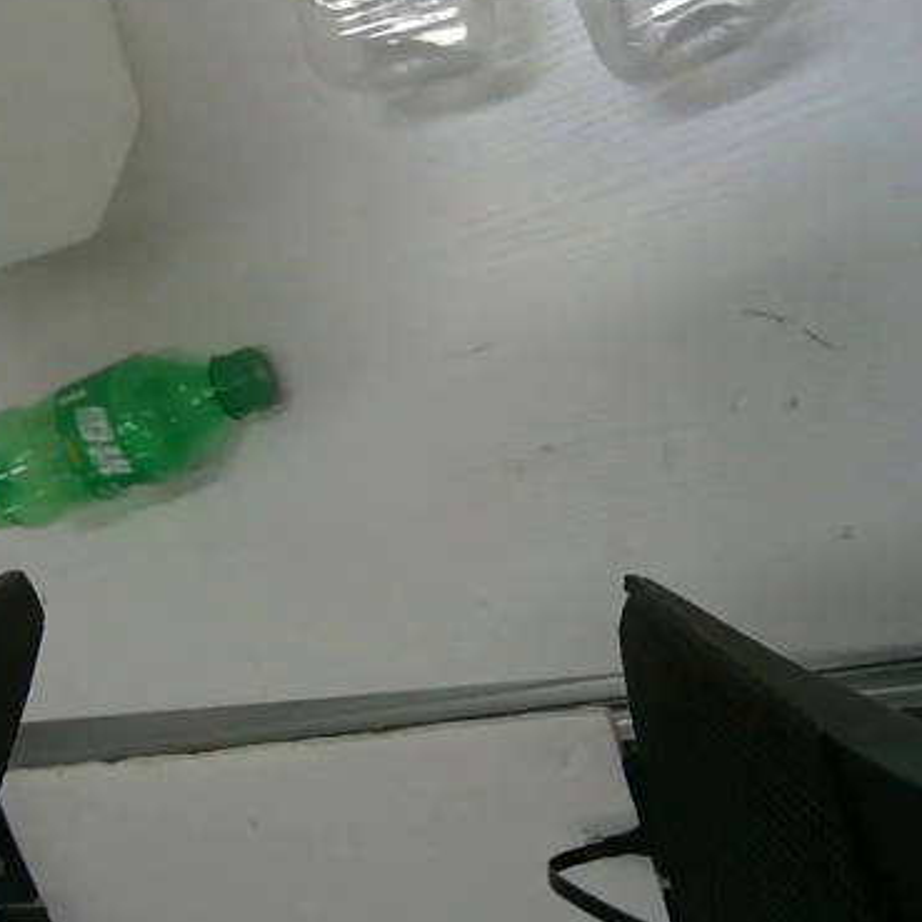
1. To line up with the green cap located at x=243, y=376, should the gripper sidestep left or right?
Left
2. Moving the gripper 500 mm ahead, are its fingertips carried past the green bottle?
Yes
3. Which lateral direction should the end effector move to line up with the green bottle?
Left
4. Does the gripper undershoot the green cap located at x=243, y=376 with its fingertips when it advances 300 mm in its pointing direction?
No
